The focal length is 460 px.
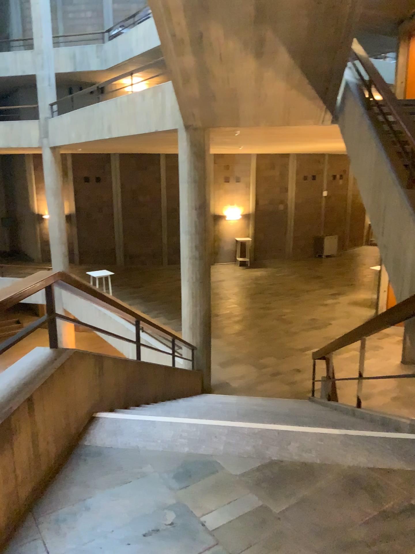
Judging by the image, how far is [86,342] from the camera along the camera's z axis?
3.19 metres

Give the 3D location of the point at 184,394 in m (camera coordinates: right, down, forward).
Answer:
(-0.24, 1.27, 4.75)

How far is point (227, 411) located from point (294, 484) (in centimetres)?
150

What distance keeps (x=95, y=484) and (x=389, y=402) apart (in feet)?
7.12

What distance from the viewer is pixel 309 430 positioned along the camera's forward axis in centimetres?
269

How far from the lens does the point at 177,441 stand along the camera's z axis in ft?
8.42

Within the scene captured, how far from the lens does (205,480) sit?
7.38 ft

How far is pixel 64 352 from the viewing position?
8.37 ft

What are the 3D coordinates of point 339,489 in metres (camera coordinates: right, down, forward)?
(0.63, 1.04, 2.19)

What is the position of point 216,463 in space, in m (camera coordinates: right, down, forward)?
(0.05, 1.00, 2.38)

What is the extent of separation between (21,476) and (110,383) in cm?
120

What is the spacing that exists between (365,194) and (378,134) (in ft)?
2.08

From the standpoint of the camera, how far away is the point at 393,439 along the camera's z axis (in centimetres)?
260

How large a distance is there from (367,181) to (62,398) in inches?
131

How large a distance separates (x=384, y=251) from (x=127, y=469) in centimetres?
316

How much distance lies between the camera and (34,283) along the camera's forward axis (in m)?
2.38

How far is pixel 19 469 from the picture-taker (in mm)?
1969

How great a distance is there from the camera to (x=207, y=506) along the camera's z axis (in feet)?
6.80
